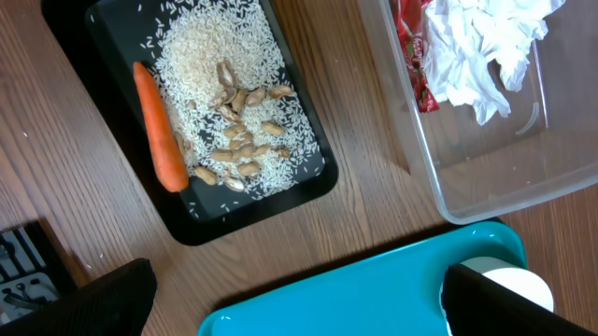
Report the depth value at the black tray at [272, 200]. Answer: Close to 344 millimeters.
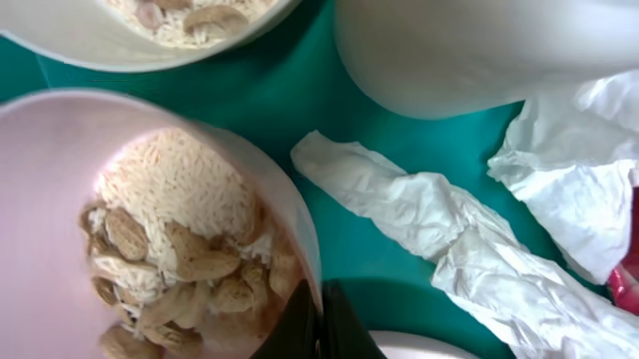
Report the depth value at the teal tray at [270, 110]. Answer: Close to 126 millimeters.
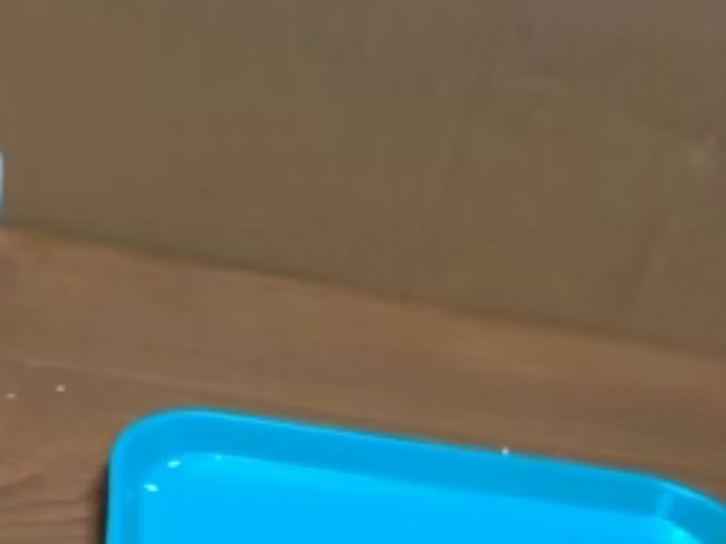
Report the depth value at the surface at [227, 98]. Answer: Close to 579 millimeters.
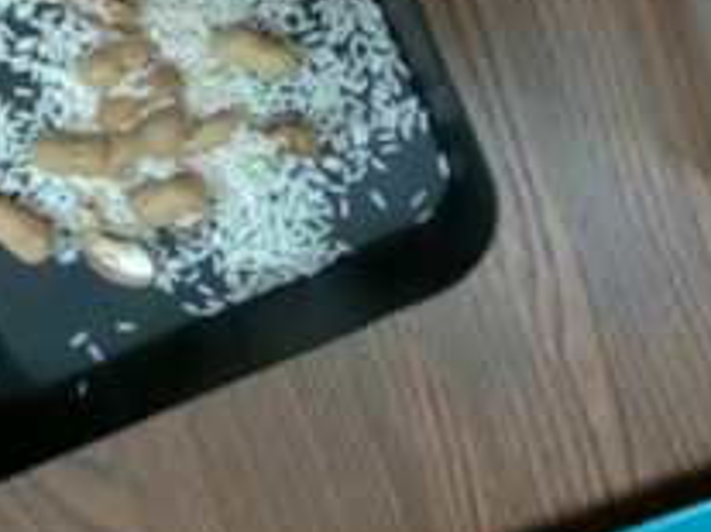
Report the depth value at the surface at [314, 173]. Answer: Close to 335 millimeters.
